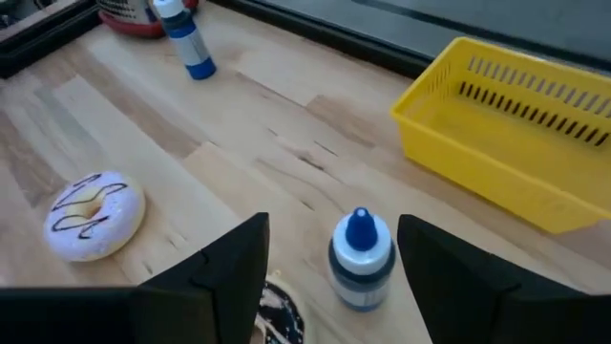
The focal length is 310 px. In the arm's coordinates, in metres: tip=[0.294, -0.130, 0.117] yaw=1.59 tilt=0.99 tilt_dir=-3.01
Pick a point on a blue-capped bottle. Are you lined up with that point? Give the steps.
Blue-capped bottle: pixel (361, 258)
Going straight down, the gripper lands at: (345, 276)
Gap right in the picture ≈ 0.009 m
Gap up in the picture ≈ 0.003 m
Picture right, in the arm's axes = (cos(yaw), sin(yaw)) = (cos(1.59), sin(1.59)) = (-0.019, 1.000)
Picture up, in the arm's axes = (-sin(yaw), cos(yaw)) = (-1.000, -0.019)
Move = gap right · picture right + gap up · picture up = 0.009 · (-0.019, 1.000) + 0.003 · (-1.000, -0.019) = (-0.003, 0.009) m
New position = tip + move = (0.294, -0.130) + (-0.003, 0.009) = (0.291, -0.121) m
Distance to move = √((-0.003)² + 0.009²) = 0.009 m
Lined up (within 0.02 m)? 0.009 < 0.02, so yes
